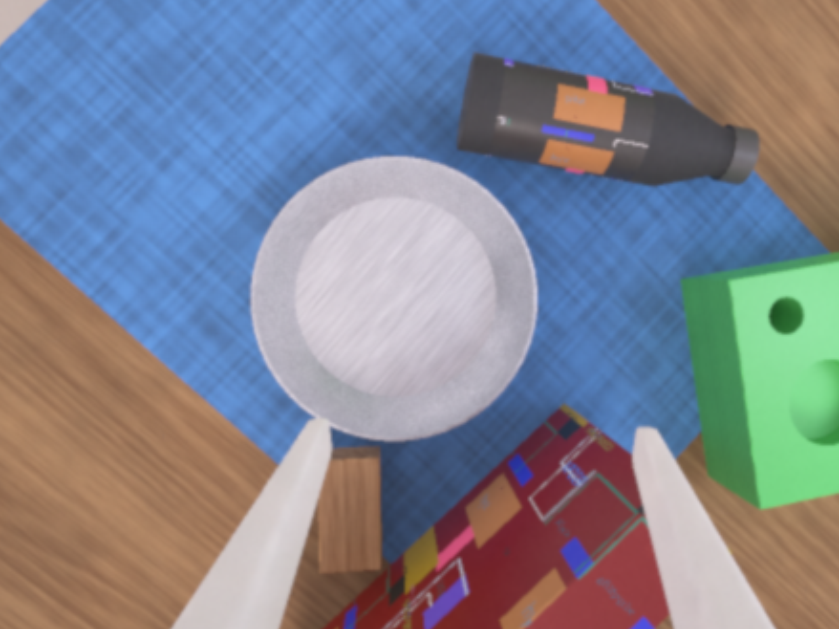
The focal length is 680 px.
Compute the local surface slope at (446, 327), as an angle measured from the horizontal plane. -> about 0 degrees
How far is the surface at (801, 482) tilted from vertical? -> about 90 degrees
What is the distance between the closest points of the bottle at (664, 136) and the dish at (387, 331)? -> about 1 centimeter
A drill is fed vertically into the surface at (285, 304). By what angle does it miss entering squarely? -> about 53 degrees
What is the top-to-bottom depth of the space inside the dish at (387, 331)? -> about 3 centimeters
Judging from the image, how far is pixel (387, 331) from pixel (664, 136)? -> about 17 centimeters
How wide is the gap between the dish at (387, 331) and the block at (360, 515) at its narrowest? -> about 1 centimeter
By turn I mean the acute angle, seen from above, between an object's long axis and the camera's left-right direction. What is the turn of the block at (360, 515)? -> about 89 degrees
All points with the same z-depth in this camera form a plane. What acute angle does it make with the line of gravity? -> about 86 degrees
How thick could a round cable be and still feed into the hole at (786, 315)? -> about 2 centimeters
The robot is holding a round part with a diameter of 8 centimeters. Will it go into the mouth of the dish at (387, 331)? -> yes
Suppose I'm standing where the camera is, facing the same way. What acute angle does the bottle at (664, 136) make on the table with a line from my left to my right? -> about 9 degrees
